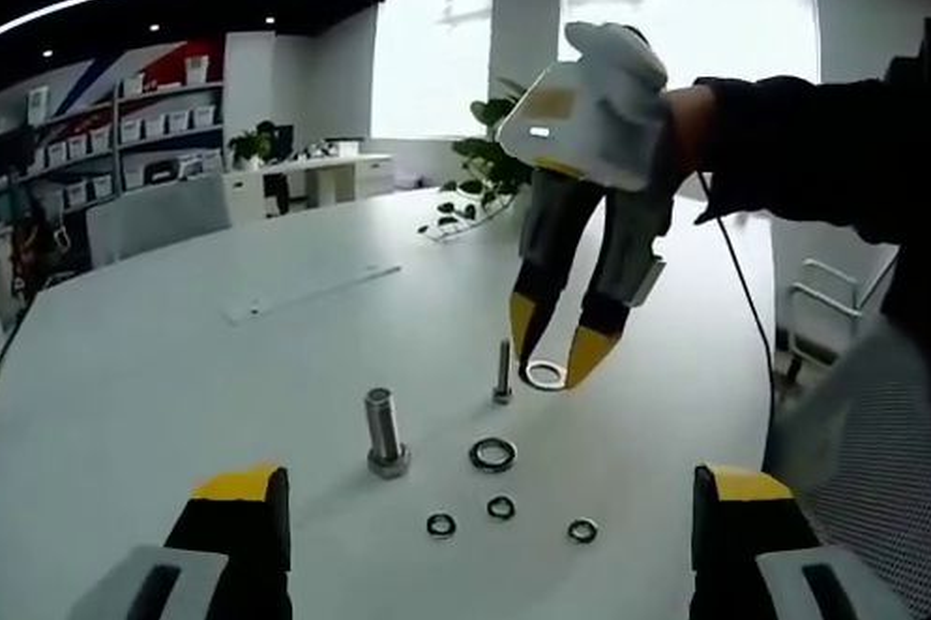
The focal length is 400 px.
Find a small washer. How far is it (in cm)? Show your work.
Location: (491, 452)
Edge pixels: (469, 455), (516, 455)
Span in the image = 516 - 469 = 47 px
True span ≈ 3.5 cm
Depth = focal length × true span / span in the image = 400 × 3.5 / 47 = 29.8 cm
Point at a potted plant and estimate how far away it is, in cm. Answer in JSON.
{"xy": [480, 160], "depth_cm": 85.2}
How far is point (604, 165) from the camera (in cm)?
15.5
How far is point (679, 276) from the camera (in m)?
0.671
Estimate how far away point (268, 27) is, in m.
3.757
